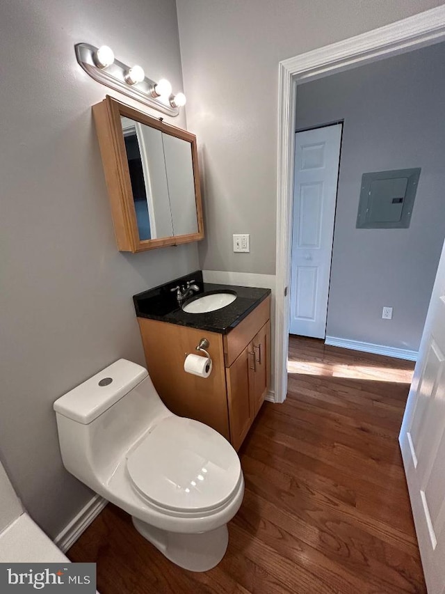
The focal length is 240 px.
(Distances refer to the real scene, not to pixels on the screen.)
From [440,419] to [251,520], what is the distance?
915 mm

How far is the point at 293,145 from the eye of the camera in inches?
51.0

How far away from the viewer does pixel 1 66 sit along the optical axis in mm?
747

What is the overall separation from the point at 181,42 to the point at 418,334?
270 centimetres

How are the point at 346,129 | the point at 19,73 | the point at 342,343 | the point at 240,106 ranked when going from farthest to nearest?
1. the point at 342,343
2. the point at 346,129
3. the point at 240,106
4. the point at 19,73

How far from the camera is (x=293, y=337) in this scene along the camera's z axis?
106 inches

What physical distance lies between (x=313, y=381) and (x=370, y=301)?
2.97ft

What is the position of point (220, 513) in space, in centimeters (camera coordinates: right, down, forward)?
(-1, 71, 80)

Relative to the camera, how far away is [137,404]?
1077 mm

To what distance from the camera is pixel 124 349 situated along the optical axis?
1266 mm

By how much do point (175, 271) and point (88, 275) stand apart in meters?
0.57

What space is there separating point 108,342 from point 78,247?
458mm

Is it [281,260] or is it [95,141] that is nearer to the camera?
[95,141]

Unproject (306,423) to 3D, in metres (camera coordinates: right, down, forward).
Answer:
(0.56, 0.84, 1.61)

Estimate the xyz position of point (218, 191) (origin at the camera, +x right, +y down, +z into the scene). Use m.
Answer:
(-0.02, -0.65, 1.51)

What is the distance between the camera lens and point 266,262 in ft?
4.92

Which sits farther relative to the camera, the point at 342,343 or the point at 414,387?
the point at 342,343

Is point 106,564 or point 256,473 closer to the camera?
point 106,564

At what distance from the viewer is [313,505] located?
1.16 metres

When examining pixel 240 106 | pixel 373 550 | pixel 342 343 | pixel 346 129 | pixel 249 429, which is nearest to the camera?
pixel 373 550

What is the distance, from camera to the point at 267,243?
146cm

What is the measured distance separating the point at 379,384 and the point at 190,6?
2.70m

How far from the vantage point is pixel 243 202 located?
4.78ft
